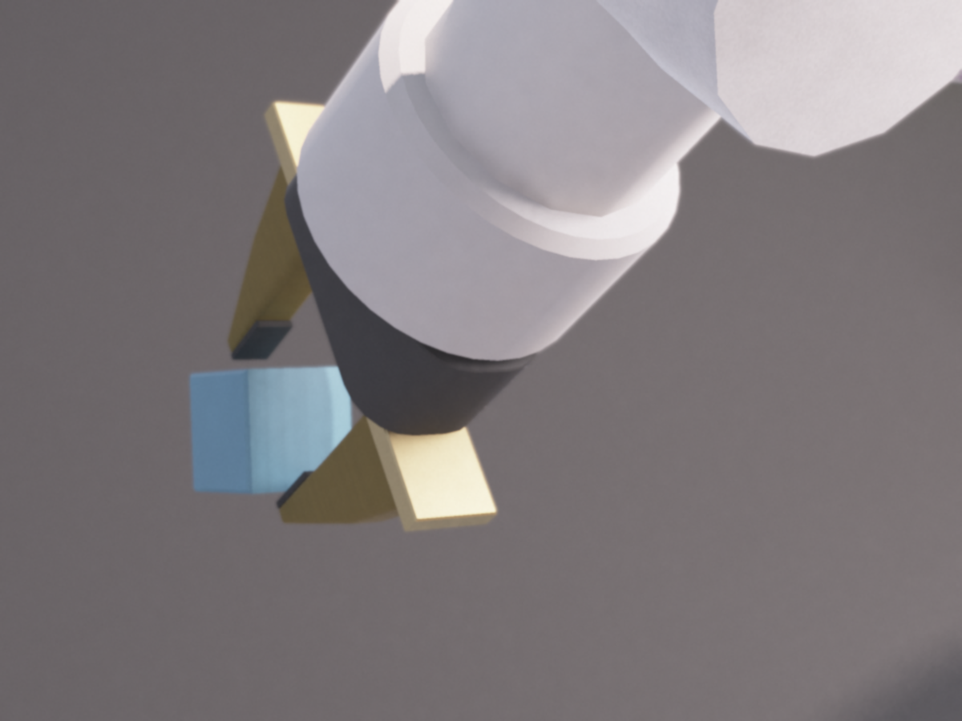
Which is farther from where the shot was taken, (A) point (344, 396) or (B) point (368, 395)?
(A) point (344, 396)

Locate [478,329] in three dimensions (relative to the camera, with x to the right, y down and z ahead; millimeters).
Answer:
(0, -7, 359)

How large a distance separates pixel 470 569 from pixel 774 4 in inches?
17.17

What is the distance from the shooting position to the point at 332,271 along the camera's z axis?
15.39 inches

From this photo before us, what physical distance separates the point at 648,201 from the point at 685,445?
1.293ft

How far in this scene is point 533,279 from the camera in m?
0.35

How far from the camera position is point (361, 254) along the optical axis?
0.35 metres

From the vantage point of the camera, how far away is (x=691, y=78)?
290 millimetres

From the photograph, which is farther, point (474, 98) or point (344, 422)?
point (344, 422)

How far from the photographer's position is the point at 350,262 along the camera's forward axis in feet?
1.17

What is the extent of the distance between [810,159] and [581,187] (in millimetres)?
601

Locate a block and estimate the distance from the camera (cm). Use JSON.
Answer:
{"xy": [264, 426], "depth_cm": 43.5}

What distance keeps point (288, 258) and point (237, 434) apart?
0.05 metres

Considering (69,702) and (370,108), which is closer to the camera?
(370,108)

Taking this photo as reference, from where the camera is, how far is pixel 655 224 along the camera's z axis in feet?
1.17

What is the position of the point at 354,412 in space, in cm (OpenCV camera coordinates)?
(-5.6, 2.3, 75.0)

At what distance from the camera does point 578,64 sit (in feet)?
1.03

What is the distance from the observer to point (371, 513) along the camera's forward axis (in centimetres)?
40.3
